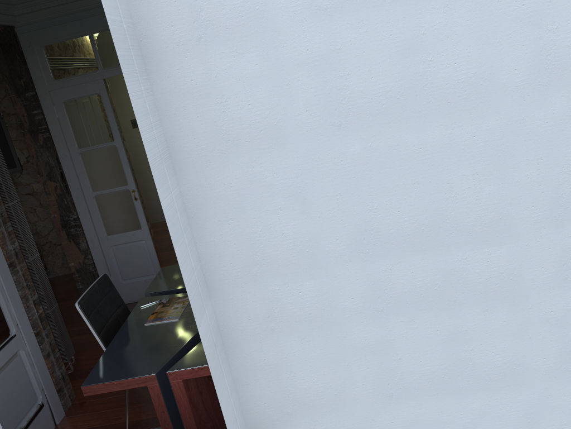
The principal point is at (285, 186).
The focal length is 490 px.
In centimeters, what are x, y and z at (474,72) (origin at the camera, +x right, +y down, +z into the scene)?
(58, -35, 151)

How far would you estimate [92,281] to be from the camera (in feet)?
16.3

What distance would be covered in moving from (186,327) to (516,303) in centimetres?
183

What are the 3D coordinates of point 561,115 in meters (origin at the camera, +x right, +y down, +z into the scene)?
(0.86, -0.22, 1.53)

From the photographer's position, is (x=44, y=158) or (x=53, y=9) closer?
(x=53, y=9)

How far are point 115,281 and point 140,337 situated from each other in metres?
2.26

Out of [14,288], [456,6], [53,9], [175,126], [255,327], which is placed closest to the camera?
[456,6]

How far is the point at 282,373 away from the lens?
181 cm

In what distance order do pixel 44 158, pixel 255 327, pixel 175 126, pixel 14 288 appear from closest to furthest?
pixel 175 126, pixel 255 327, pixel 14 288, pixel 44 158

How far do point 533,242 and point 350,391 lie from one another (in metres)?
0.84

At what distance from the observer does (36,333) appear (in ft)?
10.8

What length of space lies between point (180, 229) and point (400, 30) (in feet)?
3.00

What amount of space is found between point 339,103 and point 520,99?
556mm

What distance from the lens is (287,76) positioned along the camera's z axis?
1.54 m

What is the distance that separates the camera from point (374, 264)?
1687mm

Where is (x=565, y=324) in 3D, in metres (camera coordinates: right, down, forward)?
(0.97, 0.48, 1.72)

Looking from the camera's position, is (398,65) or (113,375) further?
(113,375)

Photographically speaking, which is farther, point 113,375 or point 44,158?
point 44,158

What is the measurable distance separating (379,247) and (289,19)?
794 mm

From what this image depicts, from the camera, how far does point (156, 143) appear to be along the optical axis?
4.94 feet

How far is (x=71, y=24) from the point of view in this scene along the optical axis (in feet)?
14.1

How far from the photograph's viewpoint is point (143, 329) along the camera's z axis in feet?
9.65

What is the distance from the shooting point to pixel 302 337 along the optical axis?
177 centimetres
